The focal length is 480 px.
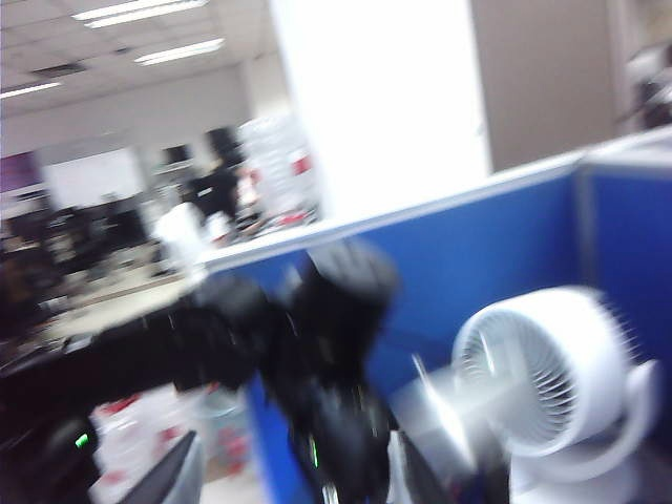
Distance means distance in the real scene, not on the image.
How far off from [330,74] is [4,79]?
463.5 cm

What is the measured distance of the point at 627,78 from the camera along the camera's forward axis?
5.398 feet

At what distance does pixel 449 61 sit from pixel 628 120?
66.5 cm

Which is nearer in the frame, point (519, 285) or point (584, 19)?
point (519, 285)

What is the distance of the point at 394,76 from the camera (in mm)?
1653

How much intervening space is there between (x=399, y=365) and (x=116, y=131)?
5.059m

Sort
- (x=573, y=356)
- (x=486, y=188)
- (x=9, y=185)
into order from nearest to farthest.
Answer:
(x=573, y=356) → (x=486, y=188) → (x=9, y=185)

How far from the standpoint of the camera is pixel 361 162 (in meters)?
1.718

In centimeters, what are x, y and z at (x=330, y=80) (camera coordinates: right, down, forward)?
(-4.1, -59.3, 166.8)

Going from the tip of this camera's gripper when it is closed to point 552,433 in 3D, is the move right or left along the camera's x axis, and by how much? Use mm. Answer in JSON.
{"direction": "right", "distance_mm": 269}

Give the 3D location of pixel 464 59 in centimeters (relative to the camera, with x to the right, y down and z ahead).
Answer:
(42.0, -65.5, 164.3)

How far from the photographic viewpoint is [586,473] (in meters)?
0.643

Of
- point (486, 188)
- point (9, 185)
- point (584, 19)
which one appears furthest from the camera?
point (9, 185)

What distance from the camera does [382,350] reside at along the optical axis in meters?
0.741

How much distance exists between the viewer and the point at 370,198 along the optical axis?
1.744 m

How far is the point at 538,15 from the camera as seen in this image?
157.6 centimetres

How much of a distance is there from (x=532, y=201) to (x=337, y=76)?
43.14 inches

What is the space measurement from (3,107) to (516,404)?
5755mm

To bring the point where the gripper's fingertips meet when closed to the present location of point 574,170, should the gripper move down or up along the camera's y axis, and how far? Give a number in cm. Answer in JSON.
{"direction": "up", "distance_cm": 16.3}

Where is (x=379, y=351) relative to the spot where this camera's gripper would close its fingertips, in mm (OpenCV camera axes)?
(67, 119, 644)

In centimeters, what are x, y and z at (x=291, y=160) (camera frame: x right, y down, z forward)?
(-23.7, -42.2, 222.8)

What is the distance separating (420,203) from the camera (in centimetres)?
71.2

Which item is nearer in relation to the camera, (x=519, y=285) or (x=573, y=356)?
(x=573, y=356)

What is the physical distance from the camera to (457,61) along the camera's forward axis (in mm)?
1644

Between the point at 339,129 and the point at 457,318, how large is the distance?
3.605 feet

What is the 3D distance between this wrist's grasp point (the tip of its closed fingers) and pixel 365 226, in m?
0.608

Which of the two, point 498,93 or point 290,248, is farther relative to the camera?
point 498,93
